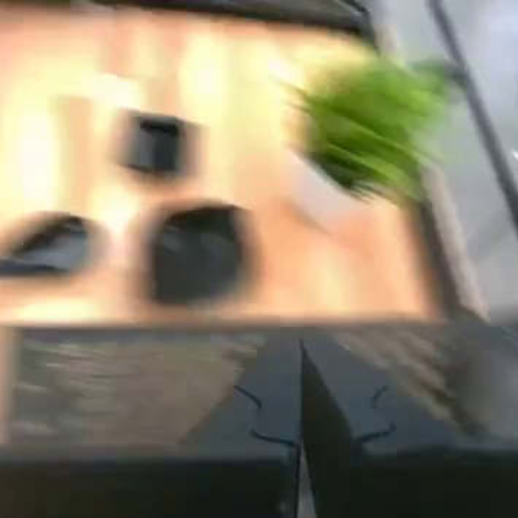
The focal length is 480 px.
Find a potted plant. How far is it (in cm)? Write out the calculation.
Pixel: (375, 124)
Opposite edges: (365, 202), (378, 57)
Span in pixels = sqrt((378 - 365)**2 + (202 - 57)**2) = 146 px
True span ~ 10.1 cm
Distance = focal length * true span / span in pixels = 480 * 10.1 / 146 = 33.2 cm
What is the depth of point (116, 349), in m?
0.206
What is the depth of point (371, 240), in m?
0.437
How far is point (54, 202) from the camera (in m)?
0.385
